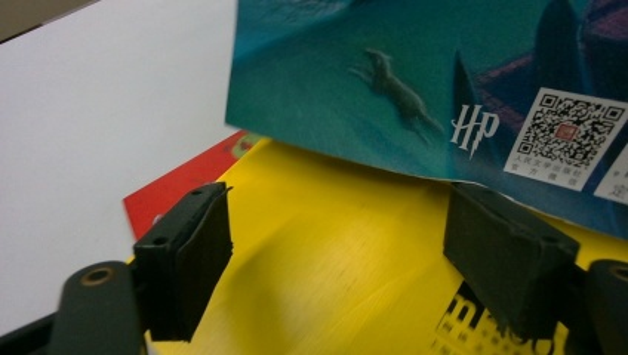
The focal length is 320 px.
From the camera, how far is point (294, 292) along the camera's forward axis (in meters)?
0.104

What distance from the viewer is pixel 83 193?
0.180 meters

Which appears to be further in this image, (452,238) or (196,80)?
(196,80)

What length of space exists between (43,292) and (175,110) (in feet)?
0.396

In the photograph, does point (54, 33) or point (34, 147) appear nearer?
point (34, 147)

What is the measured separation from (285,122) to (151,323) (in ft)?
0.273

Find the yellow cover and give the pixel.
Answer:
[333, 222]

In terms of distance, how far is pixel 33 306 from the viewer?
144 millimetres

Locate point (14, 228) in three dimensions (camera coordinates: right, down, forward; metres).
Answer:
(-0.162, 0.027, 0.173)

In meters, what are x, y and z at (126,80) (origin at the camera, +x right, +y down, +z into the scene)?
(-0.141, -0.073, 0.240)

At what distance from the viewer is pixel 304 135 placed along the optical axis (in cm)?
12.4

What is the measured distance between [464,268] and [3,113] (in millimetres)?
322

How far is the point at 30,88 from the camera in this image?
25.5 centimetres

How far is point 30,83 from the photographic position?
0.259 metres

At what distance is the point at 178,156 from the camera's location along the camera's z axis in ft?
0.607

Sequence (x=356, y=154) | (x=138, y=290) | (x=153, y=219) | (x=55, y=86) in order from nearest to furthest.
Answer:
1. (x=138, y=290)
2. (x=356, y=154)
3. (x=153, y=219)
4. (x=55, y=86)

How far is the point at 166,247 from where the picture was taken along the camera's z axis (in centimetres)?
6.1

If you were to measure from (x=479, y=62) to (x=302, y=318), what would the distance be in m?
0.095
